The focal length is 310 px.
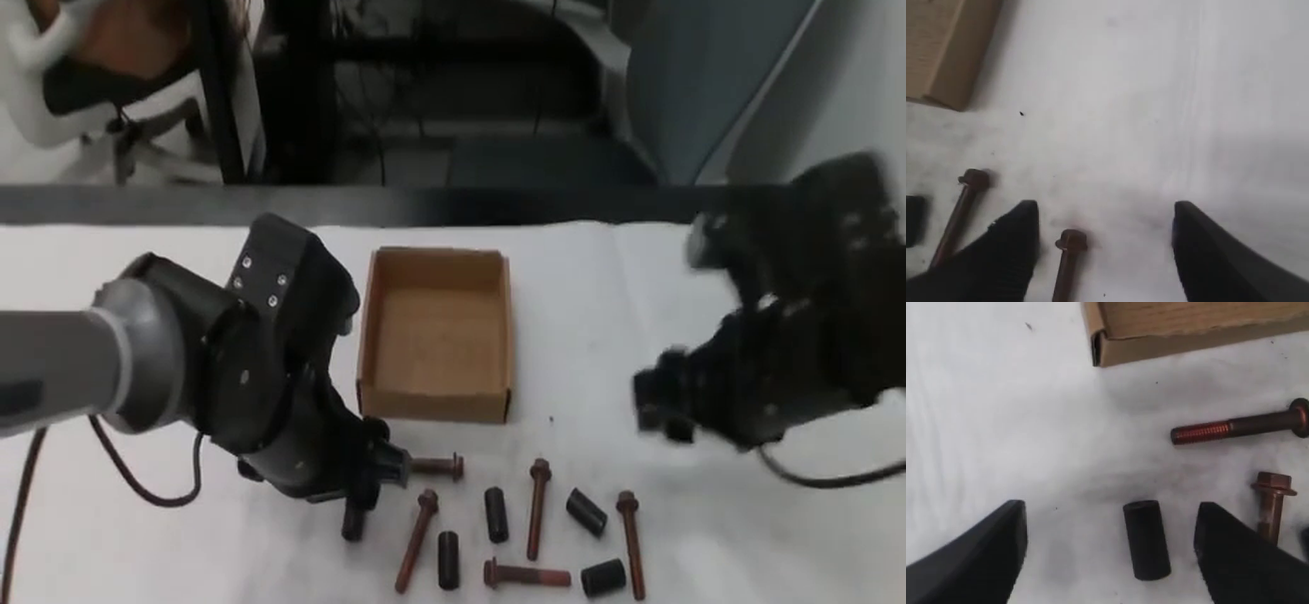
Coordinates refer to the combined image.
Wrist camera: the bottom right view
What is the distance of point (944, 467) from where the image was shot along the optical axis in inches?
6.37

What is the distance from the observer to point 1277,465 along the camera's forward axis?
17.0 centimetres

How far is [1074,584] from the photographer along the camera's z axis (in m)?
0.159

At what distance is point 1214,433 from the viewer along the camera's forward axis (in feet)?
0.525

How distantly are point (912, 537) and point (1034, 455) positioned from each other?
0.073 m

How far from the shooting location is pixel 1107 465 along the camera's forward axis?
0.543ft

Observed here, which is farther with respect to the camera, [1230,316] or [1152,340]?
[1230,316]

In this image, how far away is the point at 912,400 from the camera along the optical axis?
165 millimetres

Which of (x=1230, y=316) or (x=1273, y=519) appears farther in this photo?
(x=1230, y=316)

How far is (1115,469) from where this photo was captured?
16.6 centimetres

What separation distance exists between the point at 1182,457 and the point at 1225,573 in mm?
80

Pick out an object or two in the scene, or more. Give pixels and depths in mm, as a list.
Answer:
- bolt (1240, 426): 161 mm

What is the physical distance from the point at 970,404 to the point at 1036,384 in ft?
0.118

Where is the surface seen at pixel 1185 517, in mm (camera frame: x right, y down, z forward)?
(41, 41, 165)

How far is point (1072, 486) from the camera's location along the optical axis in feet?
0.537

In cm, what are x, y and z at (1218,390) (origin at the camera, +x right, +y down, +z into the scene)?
(6.1, -2.7, 17.3)

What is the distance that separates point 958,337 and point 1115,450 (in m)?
0.104
